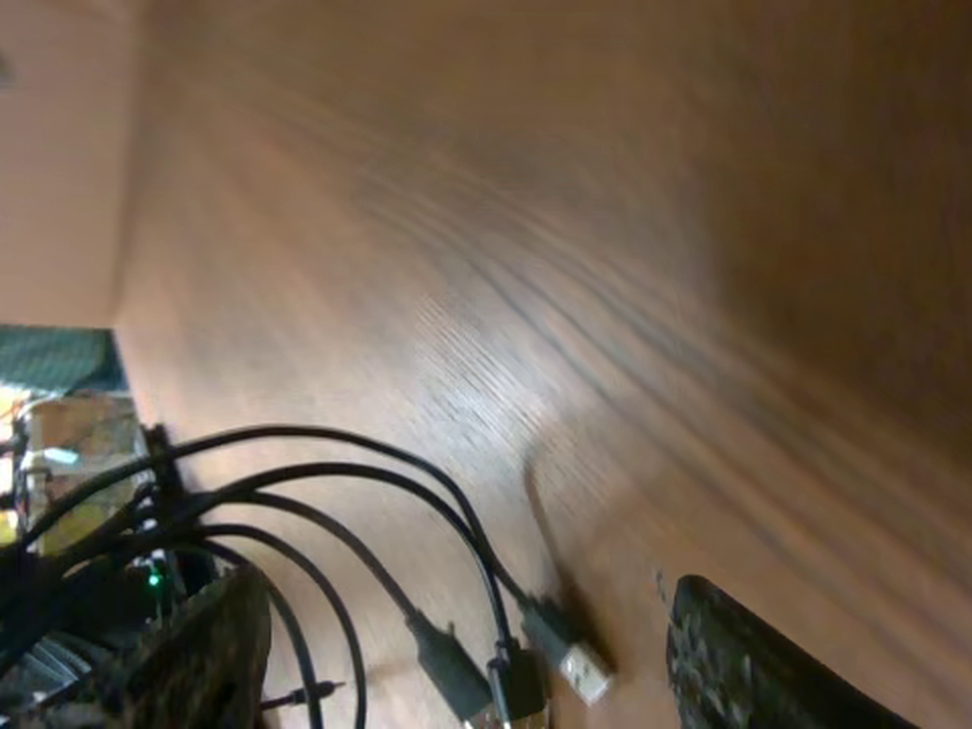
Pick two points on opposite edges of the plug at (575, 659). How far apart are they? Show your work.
Actual size ≈ 3.4 cm
Opposite edges: (524, 602), (604, 692)
Size in the image = √((604 − 524)² + (692 − 602)²) = 120 px
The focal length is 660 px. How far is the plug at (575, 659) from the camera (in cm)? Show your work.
Depth = focal length × actual size ÷ size in the image = 660 × 3.4 ÷ 120 = 18.7 cm
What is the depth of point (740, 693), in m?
0.07
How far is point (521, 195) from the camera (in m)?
0.22
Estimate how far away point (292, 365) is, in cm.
37.2
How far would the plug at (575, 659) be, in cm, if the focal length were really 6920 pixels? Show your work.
Depth = focal length × actual size ÷ size in the image = 6920 × 3.4 ÷ 120 = 196.1 cm
